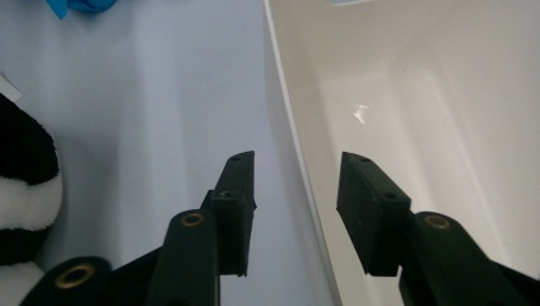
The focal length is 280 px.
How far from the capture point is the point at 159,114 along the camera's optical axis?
0.819ft

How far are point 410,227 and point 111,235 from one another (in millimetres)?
230

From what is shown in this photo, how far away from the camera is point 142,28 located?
0.271 meters

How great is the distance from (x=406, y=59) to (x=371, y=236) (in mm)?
235

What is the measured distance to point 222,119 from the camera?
249 millimetres

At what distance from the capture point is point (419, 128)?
0.819ft

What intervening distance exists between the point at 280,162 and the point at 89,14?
241 millimetres

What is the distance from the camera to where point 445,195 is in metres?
0.235

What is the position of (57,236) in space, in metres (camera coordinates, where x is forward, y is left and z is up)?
(0.222, 0.171, -0.067)

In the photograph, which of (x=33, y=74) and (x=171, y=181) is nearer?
(x=171, y=181)

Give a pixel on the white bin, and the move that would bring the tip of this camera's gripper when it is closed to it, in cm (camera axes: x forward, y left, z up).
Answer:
[409,96], offset (14.6, -12.2, 6.0)

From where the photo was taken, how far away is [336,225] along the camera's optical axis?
0.228m

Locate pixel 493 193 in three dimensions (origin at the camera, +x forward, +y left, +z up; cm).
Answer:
(22.8, -18.5, -3.3)

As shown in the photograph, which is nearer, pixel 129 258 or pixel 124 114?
pixel 129 258

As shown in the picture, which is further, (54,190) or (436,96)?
(436,96)

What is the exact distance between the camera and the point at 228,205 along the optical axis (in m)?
0.071

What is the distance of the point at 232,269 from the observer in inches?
2.99
